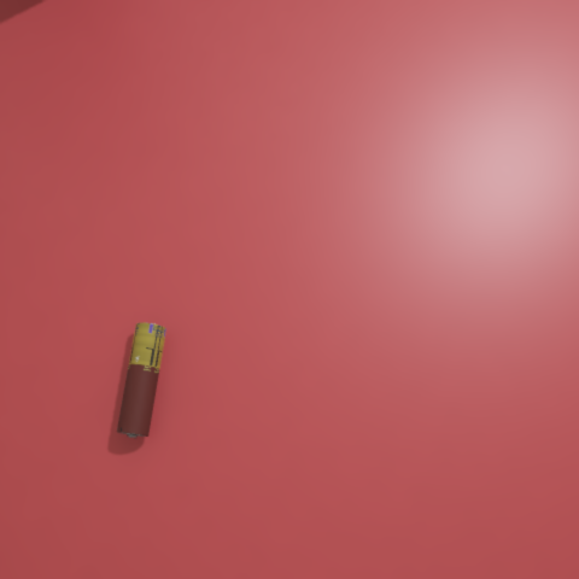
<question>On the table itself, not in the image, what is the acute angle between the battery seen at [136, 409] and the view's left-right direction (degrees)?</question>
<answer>83 deg</answer>
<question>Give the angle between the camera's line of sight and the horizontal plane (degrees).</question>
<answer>75 deg</answer>
